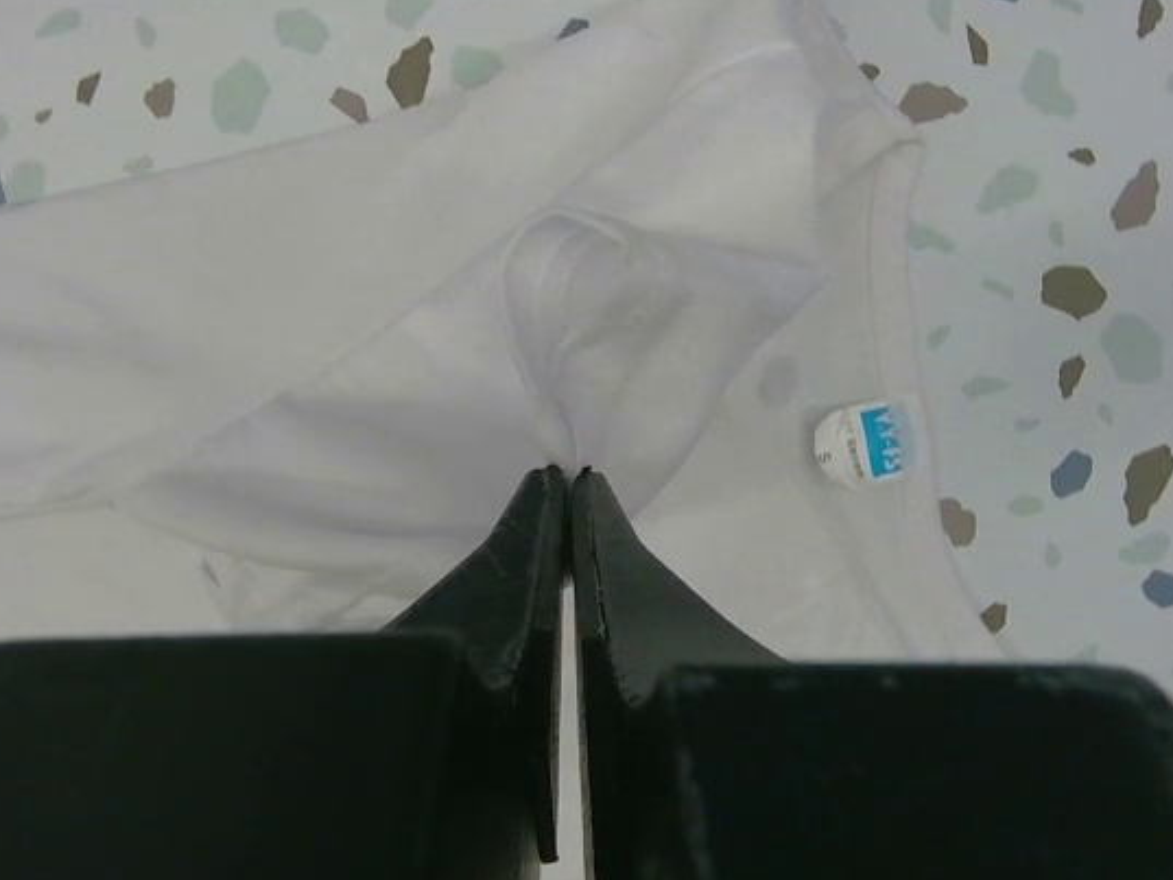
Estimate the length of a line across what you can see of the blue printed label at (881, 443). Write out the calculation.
True span ≈ 2.0 cm
Edge pixels: (876, 409), (887, 474)
Span in pixels = √((887 - 876)² + (474 - 409)²) = 66 px
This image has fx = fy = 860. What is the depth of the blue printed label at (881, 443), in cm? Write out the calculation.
Depth = focal length · true span / span in pixels = 860 · 2.0 / 66 = 26.1 cm
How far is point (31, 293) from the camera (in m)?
0.24
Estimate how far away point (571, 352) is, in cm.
20.6
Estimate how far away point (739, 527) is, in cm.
26.7
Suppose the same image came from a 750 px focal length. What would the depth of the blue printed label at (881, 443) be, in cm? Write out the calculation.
Depth = focal length · true span / span in pixels = 750 · 2.0 / 66 = 22.7 cm
